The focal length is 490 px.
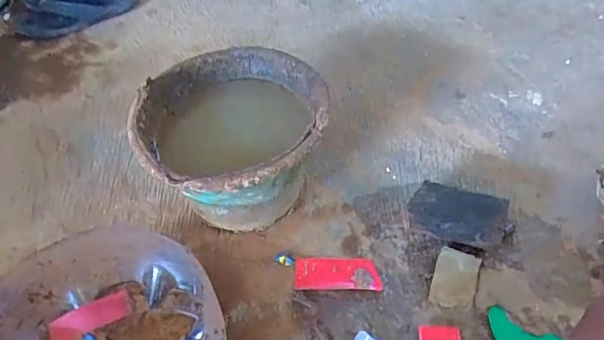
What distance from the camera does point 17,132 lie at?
875 mm

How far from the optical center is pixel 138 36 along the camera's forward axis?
1.131m

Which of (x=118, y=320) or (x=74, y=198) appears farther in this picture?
(x=74, y=198)

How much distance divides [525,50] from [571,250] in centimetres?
42.4

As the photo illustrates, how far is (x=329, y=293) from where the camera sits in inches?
24.25

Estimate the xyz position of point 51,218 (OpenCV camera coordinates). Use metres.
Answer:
(-0.379, 0.073, 0.737)

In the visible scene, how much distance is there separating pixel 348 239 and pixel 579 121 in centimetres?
43.5

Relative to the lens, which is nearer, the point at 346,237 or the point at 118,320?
the point at 118,320

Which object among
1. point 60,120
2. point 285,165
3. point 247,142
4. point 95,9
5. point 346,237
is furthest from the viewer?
point 95,9

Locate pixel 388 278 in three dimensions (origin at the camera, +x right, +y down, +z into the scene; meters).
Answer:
(0.111, 0.140, 0.627)

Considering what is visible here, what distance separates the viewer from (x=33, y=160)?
814 mm

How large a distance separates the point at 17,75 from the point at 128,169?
1.253ft

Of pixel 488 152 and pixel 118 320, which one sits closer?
pixel 118 320

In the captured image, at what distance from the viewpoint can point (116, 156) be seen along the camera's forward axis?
31.94 inches

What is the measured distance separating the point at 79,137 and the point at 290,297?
499 millimetres

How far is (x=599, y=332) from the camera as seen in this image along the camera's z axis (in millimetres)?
331

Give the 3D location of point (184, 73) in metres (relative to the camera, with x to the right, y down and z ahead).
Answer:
(-0.169, -0.137, 0.697)

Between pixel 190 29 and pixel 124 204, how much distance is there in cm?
50.3

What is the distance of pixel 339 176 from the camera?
75.3 cm

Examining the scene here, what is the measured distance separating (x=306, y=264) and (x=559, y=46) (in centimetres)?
64.7

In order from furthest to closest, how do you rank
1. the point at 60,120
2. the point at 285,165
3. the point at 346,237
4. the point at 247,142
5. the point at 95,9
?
the point at 95,9, the point at 60,120, the point at 247,142, the point at 346,237, the point at 285,165

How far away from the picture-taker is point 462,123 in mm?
814

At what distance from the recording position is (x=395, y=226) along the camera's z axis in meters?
0.684
